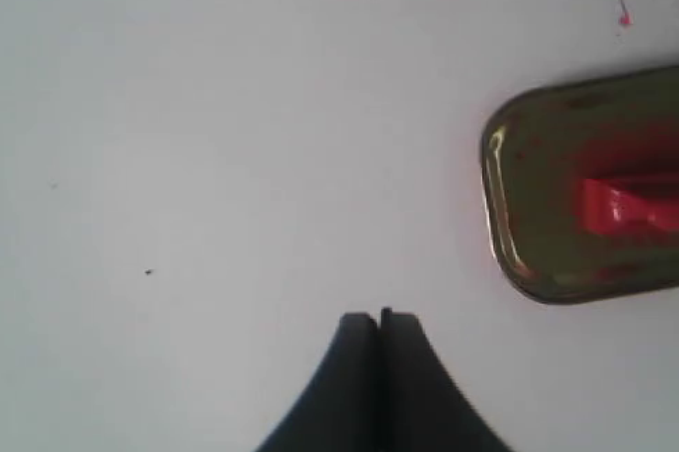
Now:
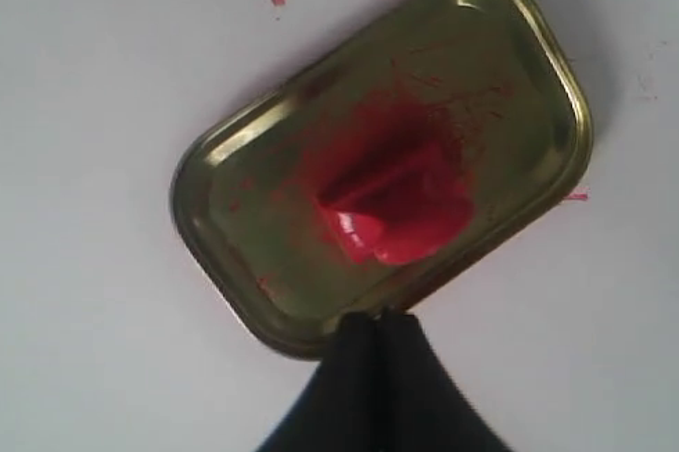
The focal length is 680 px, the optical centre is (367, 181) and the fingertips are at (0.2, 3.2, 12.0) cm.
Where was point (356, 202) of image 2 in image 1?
[626, 185]
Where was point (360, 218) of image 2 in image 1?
[629, 197]
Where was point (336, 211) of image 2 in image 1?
[607, 186]
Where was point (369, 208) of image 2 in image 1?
[637, 192]
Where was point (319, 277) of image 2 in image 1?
[559, 240]
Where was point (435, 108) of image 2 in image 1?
out of view
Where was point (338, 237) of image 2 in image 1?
[593, 212]
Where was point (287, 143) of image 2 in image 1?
[581, 125]
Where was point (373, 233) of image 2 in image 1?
[634, 212]
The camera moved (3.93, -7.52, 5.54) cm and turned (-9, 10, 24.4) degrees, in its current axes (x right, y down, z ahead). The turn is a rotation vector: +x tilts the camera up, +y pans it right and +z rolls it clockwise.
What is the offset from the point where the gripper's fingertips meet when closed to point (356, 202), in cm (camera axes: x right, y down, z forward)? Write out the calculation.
Same point in image 1: (626, 185)
Lens distortion: small
Without the rotation = (626, 185) rotated by (9, -10, -24.4) degrees = (462, 2)
Parallax in y = 2 - 202 = -200 px
Pixels from centre = 2 - 181 = -179 px
Depth = (focal length × move down - pixels from centre × move ahead) / parallax = (680 × (-7.52) - (-179) × 5.54) / (-200) = (-5113.6 - (-991.66)) / (-200) = -4121.94 / (-200) = 20.6 cm
Right of the camera = (x - centre x) × depth / focal length = (356 - 367) × 20.6 / 680 = -0.3 cm
Down from the camera = (y - centre y) × depth / focal length = (202 - 181) × 20.6 / 680 = 0.6 cm
From the fingertips = (right, down, depth) - fingertips = (-0.3, 0.6, 20.6) - (0.2, 3.2, 12.0) = (-0.5, -2.6, 8.6) cm
Between the fingers? no
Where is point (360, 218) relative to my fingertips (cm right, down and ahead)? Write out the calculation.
Same point in image 1: (629, 197)
Lens distortion: small
Without the rotation = (629, 197) rotated by (9, -10, -24.4) degrees = (469, 12)
Parallax in y = 12 - 218 = -206 px
Pixels from centre = 12 - 181 = -169 px
Depth = (focal length × move down - pixels from centre × move ahead) / parallax = (680 × (-7.52) - (-169) × 5.54) / (-206) = (-5113.6 - (-936.26)) / (-206) = -4177.34 / (-206) = 20.3 cm
Right of the camera = (x - centre x) × depth / focal length = (360 - 367) × 20.3 / 680 = -0.2 cm
Down from the camera = (y - centre y) × depth / focal length = (218 - 181) × 20.3 / 680 = 1.1 cm
From the fingertips = (right, down, depth) - fingertips = (-0.2, 1.1, 20.3) - (0.2, 3.2, 12.0) = (-0.4, -2.1, 8.3) cm
Between the fingers? no
